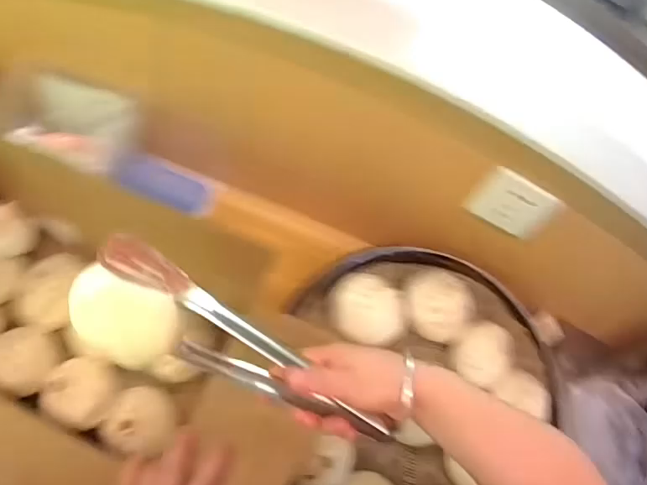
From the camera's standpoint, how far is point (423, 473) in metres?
0.559

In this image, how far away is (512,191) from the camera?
0.562m

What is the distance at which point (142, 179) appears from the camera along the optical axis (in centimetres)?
62.4

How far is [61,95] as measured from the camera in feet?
1.887

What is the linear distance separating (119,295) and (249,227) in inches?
15.16

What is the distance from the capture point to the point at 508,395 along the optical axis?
1.944 ft

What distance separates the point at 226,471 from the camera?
0.421m

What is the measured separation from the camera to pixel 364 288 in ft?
2.001

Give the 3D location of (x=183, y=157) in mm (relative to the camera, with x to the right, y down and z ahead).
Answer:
(-184, -118, 672)

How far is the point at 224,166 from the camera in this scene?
677mm

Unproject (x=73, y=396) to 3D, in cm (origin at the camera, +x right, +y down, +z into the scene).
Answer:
(-25.7, 16.0, 47.2)

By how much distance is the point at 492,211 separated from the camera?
593mm

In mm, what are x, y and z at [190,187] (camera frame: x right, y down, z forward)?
(-173, -75, 665)
